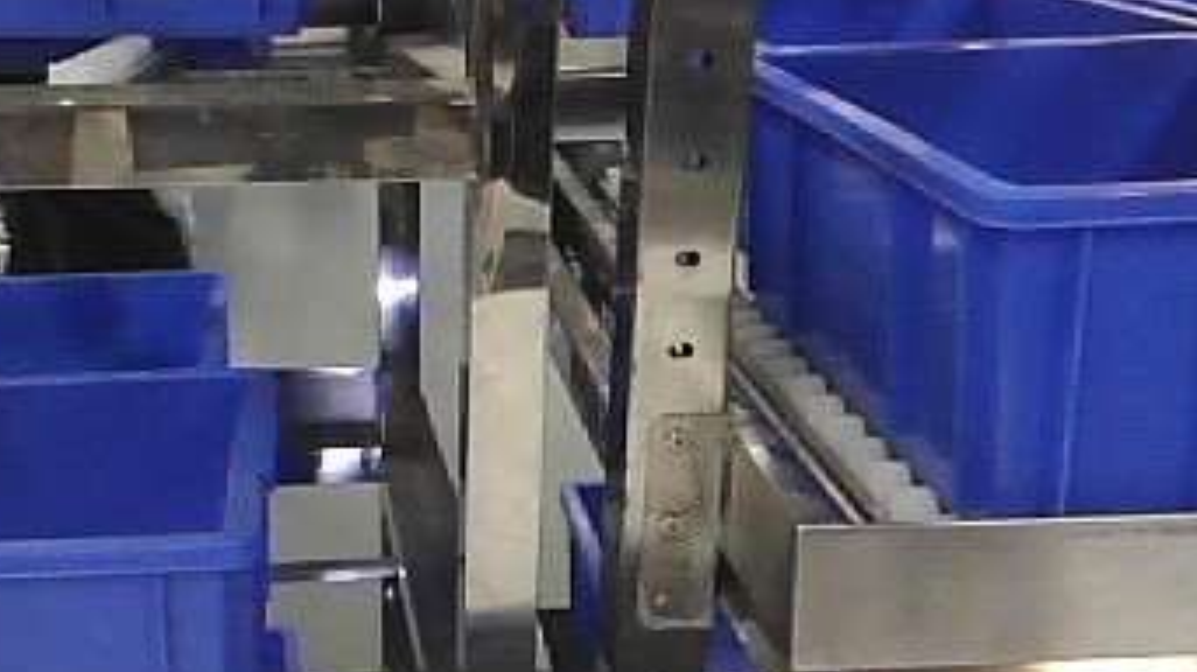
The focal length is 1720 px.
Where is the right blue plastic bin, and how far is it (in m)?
(1121, 271), 0.744 m
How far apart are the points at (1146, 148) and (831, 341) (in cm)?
35.3
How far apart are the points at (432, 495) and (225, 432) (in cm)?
37.1
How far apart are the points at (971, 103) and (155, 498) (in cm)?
61.4
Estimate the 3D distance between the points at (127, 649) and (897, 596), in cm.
37.5
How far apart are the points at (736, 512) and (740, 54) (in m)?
0.24
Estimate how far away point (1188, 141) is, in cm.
119.6
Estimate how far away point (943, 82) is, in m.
1.16
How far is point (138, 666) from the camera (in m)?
0.87
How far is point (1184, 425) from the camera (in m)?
0.77
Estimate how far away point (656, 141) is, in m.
0.80
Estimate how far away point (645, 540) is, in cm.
88.4
